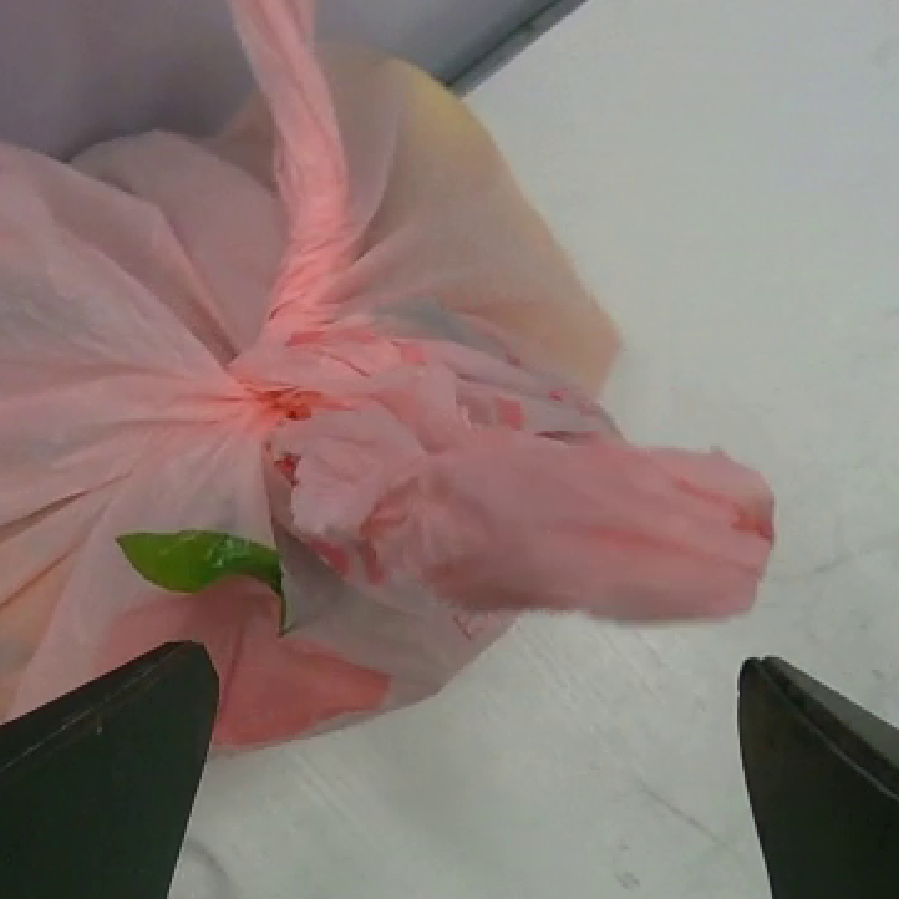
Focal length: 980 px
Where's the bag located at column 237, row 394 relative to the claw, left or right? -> left
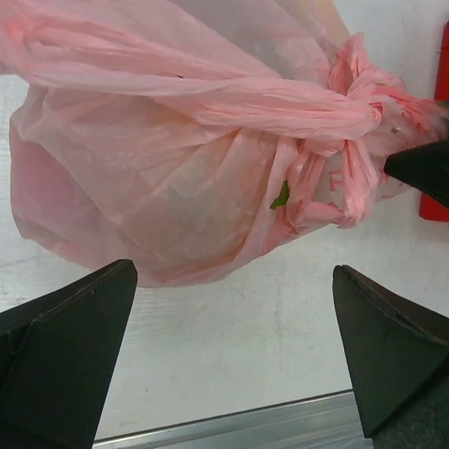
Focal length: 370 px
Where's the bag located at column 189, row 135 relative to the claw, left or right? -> left
